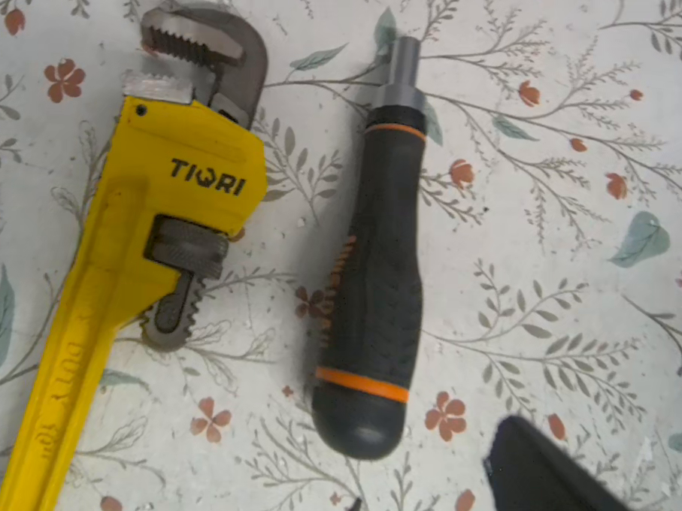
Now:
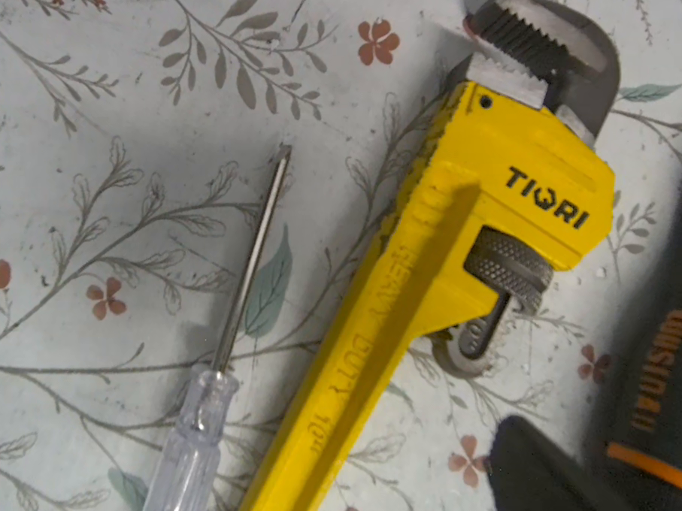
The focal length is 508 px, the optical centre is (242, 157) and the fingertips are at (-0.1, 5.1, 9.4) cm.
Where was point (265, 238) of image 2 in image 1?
out of view
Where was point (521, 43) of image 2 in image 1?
[179, 50]
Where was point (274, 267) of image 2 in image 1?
out of view
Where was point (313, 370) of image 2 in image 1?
[35, 386]
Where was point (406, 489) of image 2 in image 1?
[155, 464]
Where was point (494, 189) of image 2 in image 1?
[161, 182]
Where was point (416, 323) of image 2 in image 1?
[111, 318]
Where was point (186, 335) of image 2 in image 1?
out of view
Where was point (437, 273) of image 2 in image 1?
[122, 269]
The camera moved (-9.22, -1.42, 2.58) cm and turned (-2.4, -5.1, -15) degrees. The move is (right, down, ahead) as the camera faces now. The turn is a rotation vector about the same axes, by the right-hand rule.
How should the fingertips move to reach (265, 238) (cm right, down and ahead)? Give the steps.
Match in image 1: out of view, so can't triangulate
Depth ≈ 16.3 cm
Right of the camera ≈ 0.7 cm
Down from the camera ≈ 2.4 cm
From the fingertips = (right, down, depth) − fingertips = (0.7, 2.4, 16.3) − (-0.1, 5.1, 9.4) = (0.8, -2.7, 6.9) cm
If I closed now, would that point be between the fingertips? no
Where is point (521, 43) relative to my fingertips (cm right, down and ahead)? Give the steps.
Match in image 1: (179, 50)
Lens distortion: small
Corrected for the turn = (179, 50) rotated by (2.4, 5.1, 15) degrees = (256, 21)
Disparity in x = 256 − 521 = -265 px
Pixels from centre = 256 − 242 = 14 px
Depth = (focal length × move right − pixels from centre × move ahead) / disparity = (508 × (-9.22) − 14 × 2.58) / (-265) = (-4683.76 − 36.12) / (-265) = -4719.88 / (-265) = 17.8 cm
Right of the camera ≈ 9.8 cm
Down from the camera ≈ -3.7 cm
From the fingertips = (right, down, depth) − fingertips = (9.8, -3.7, 17.8) − (-0.1, 5.1, 9.4) = (9.9, -8.8, 8.4) cm
If I closed now, would that point be between the fingertips? no
